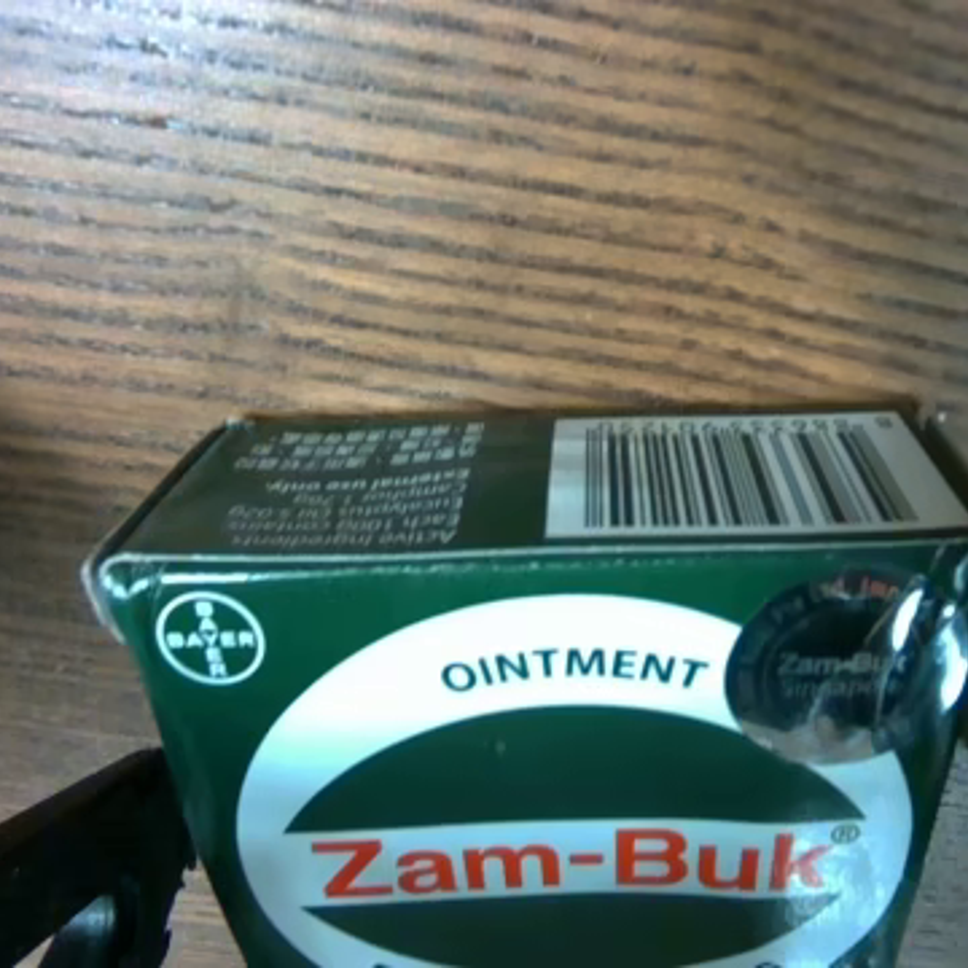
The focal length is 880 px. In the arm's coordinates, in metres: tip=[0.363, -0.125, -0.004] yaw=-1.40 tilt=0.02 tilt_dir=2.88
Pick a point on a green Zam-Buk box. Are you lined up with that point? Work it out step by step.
Green Zam-Buk box: at (555, 654)
Going straight down, the gripper lands at: (607, 794)
Error right in the picture ≈ -0.004 m
Error up in the picture ≈ 0.034 m
Picture right, in the arm's axes = (cos(yaw), sin(yaw)) = (cos(-1.40), sin(-1.40)) = (0.170, -0.985)
Picture up, in the arm's axes = (-sin(yaw), cos(yaw)) = (0.985, 0.170)
Move = error right · picture right + error up · picture up = -0.004 · (0.170, -0.985) + 0.034 · (0.985, 0.170) = (0.033, 0.010) m
Goal = tip + move = (0.363, -0.125) + (0.033, 0.010) = (0.396, -0.115) m
Length of the move = √(0.033² + 0.010²) = 0.034 m
Lined up (within 0.02 m)? 0.034 ≥ 0.02, so no
